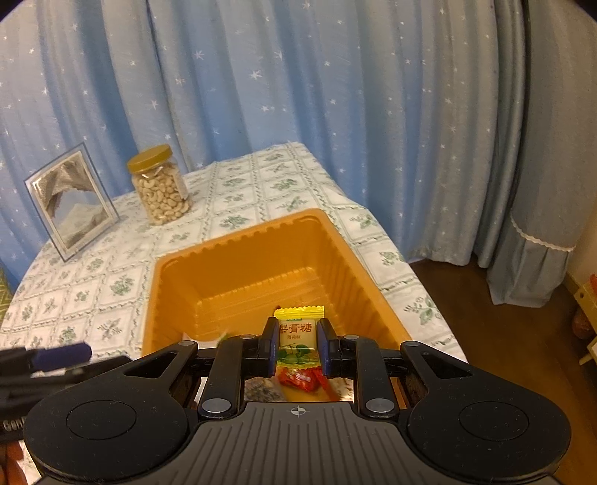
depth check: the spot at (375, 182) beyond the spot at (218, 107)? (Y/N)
Y.

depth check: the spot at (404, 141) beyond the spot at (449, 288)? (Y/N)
N.

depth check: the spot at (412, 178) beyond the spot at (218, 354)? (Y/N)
Y.

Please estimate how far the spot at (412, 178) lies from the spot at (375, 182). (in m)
0.149 m.

